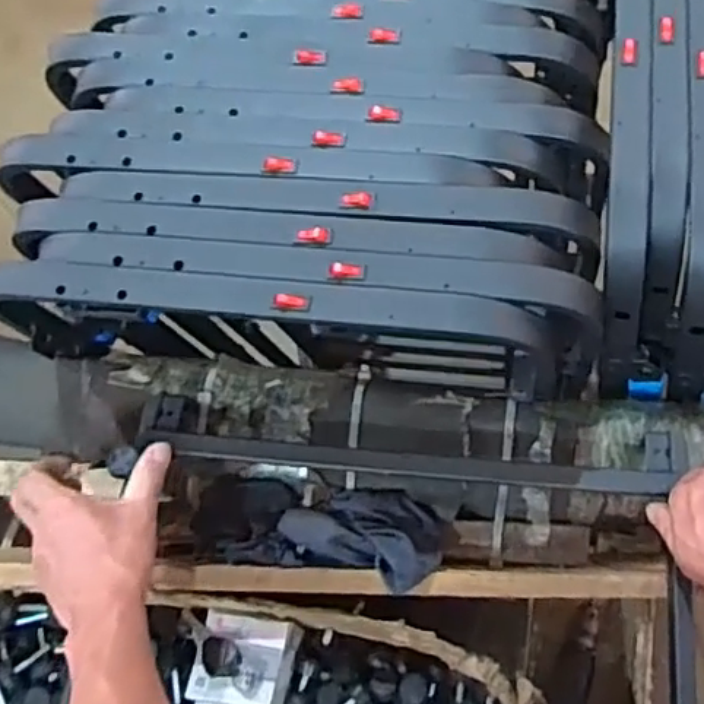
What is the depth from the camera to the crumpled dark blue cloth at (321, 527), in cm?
74.3
